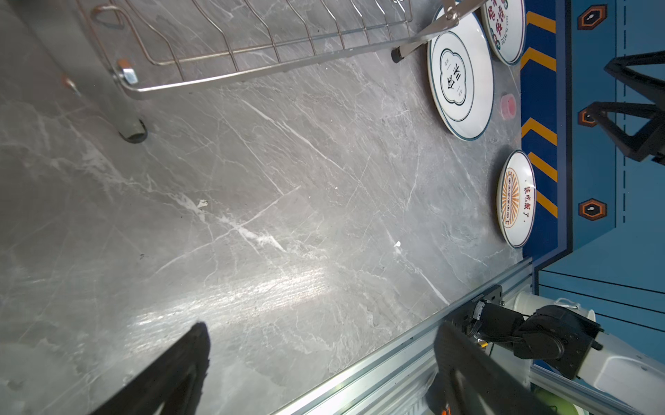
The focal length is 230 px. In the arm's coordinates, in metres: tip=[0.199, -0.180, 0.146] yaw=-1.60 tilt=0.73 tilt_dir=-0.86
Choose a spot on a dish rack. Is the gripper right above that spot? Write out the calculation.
Dish rack: pixel (275, 36)
Spot straight below the gripper: (237, 266)
Offset right in the picture ≈ 0.035 m
Offset up in the picture ≈ 0.201 m
Picture right, in the arm's axes = (cos(yaw), sin(yaw)) = (cos(-1.60), sin(-1.60)) = (-0.029, -1.000)
Picture up, in the arm's axes = (-sin(yaw), cos(yaw)) = (1.000, -0.029)
Move = offset right × picture right + offset up × picture up = 0.035 × (-0.029, -1.000) + 0.201 × (1.000, -0.029) = (0.200, -0.041) m
New position = tip + move = (0.199, -0.180) + (0.200, -0.041) = (0.399, -0.221) m
Length of the move = √(0.200² + (-0.041)²) = 0.204 m
Lined up (within 0.02 m)? 0.204 ≥ 0.02, so no
